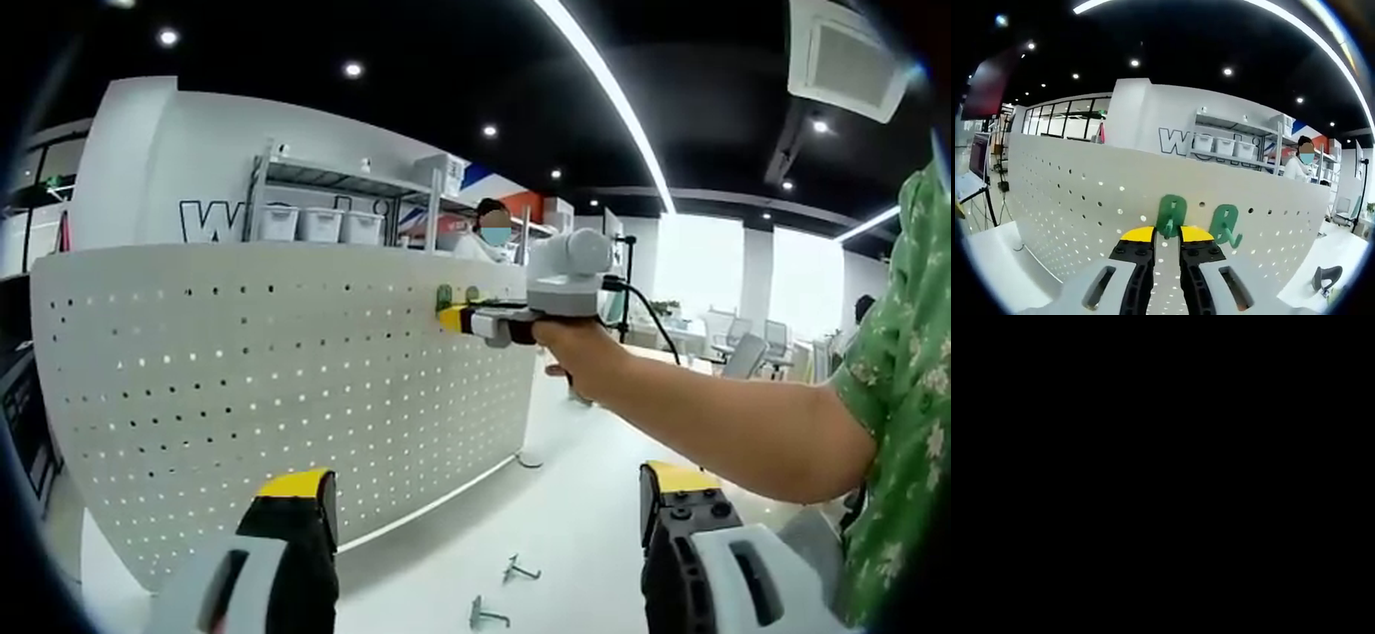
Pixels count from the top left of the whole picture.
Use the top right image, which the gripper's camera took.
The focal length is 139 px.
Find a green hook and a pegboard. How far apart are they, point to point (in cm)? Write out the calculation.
Green hook: pixel (1170, 217), depth ≈ 12.3 cm
Pegboard: pixel (1073, 196), depth ≈ 14.2 cm
Offset in the image plane ≈ 12.1 cm
Depth offset = 14.2 - 12.3 = 1.9 cm
Total distance = √(offset in the image plane² + depth offset²) = √(12.1² + 1.9²) = 12.2 cm
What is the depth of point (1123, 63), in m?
2.431
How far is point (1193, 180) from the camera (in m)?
0.121
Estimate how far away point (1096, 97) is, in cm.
322.8
